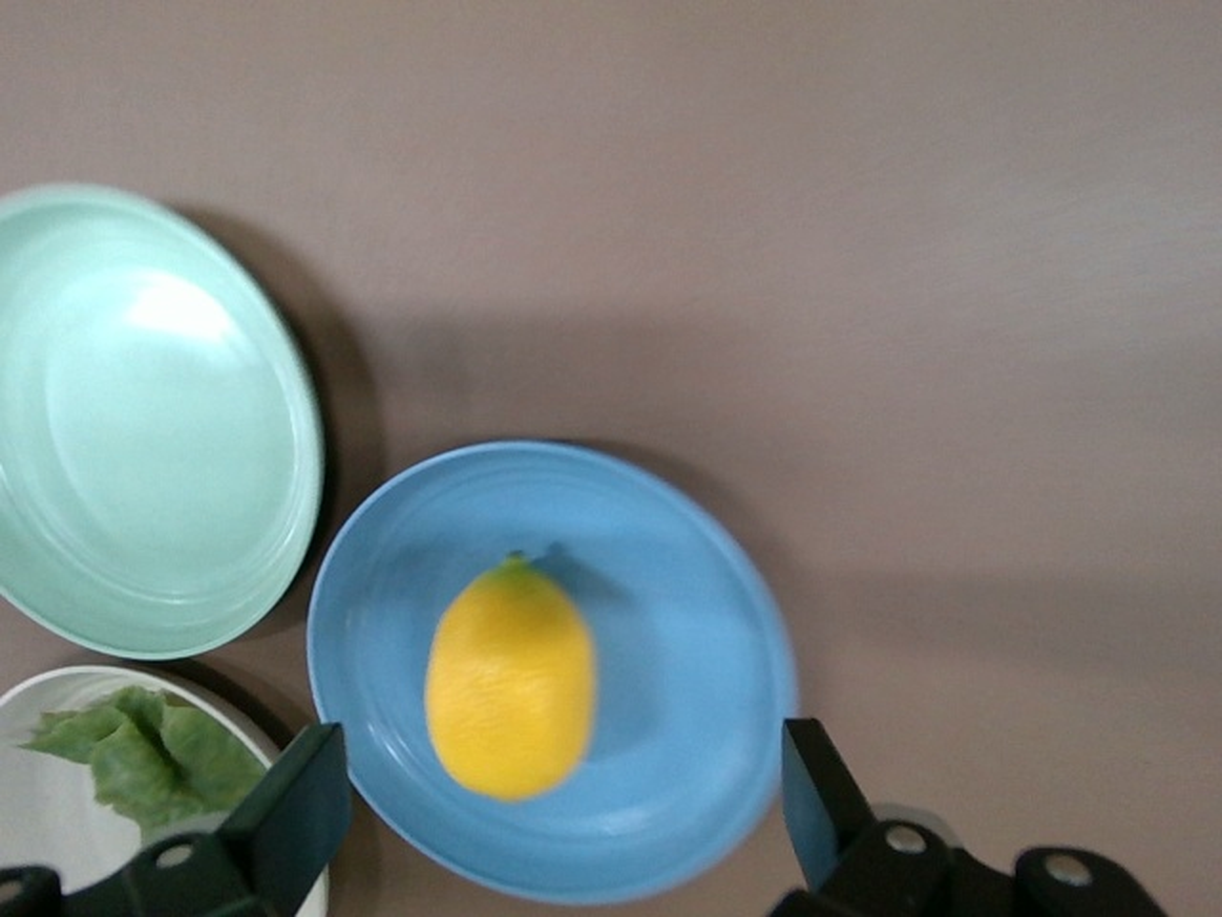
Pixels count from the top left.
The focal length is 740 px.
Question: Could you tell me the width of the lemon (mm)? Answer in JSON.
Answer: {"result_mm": 62}

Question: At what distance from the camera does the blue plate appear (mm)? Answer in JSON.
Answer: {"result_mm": 286}

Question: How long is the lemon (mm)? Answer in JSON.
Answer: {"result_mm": 89}

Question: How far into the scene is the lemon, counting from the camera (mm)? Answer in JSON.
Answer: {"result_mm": 257}

